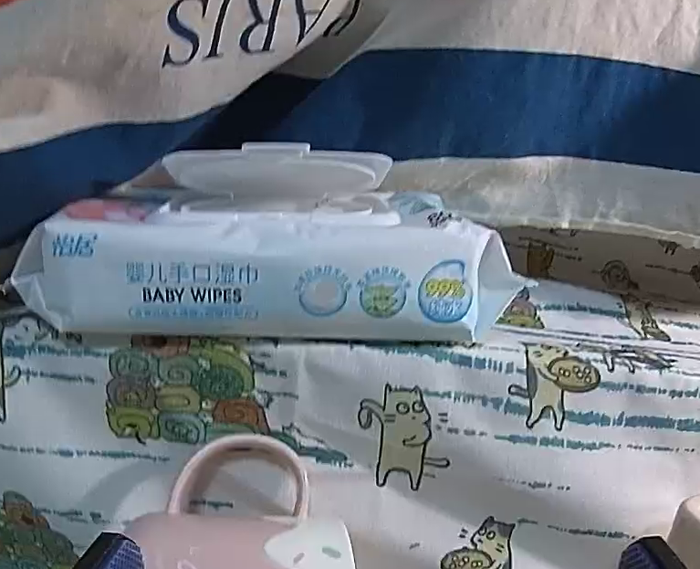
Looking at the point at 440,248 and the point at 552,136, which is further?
the point at 552,136

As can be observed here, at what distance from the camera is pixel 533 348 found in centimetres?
25.0

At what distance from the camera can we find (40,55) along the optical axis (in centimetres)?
19.0

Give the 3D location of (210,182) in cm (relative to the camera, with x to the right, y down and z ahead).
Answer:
(-6.5, -4.9, 25.6)

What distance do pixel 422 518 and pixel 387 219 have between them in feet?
0.454

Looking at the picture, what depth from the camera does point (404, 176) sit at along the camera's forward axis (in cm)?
30.7

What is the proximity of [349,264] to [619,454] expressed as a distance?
16.1 cm

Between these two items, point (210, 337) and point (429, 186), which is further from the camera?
point (429, 186)

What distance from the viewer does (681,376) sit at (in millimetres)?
243

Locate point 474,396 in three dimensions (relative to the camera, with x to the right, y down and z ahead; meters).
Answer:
(0.054, 0.048, 0.236)

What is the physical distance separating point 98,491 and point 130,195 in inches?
5.74

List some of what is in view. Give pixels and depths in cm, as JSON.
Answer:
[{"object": "baby wipes pack", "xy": [263, 276], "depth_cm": 21.4}, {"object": "striped fabric", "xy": [381, 38], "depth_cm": 28.4}]

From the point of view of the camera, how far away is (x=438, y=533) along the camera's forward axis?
0.804 ft

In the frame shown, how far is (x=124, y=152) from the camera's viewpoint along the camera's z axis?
0.828 feet

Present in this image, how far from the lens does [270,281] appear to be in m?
0.215

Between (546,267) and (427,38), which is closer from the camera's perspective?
(427,38)

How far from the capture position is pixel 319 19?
27.3cm

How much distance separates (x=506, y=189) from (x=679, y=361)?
140 millimetres
